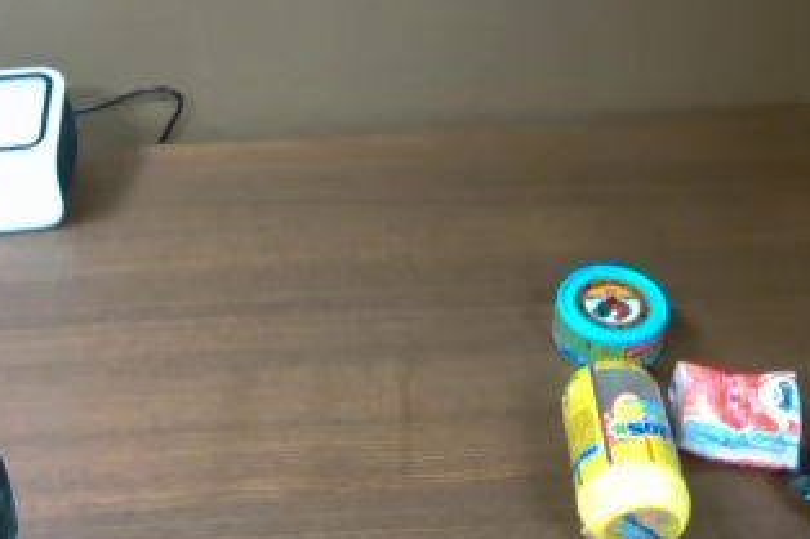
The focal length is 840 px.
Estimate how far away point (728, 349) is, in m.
0.56
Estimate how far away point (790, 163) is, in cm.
74.3
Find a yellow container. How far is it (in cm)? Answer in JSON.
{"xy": [620, 442], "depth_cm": 43.4}
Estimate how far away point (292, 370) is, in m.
0.55
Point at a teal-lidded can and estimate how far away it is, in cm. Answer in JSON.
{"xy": [610, 300], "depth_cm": 55.3}
